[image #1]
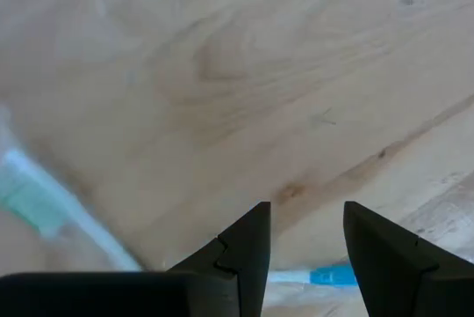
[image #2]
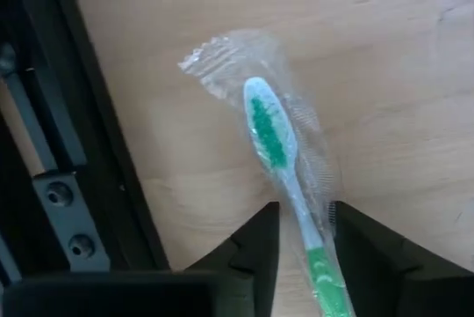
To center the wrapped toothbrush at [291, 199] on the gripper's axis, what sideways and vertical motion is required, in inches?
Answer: left by 0.2 inches / up by 0.4 inches
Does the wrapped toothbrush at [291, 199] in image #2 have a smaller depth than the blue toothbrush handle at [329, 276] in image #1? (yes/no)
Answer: yes
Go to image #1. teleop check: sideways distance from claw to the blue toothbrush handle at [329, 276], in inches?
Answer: right by 0.8 inches
